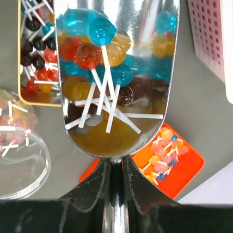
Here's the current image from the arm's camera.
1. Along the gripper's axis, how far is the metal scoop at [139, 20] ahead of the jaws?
1.4 in
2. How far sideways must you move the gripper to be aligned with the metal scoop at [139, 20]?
Right 0.5 in
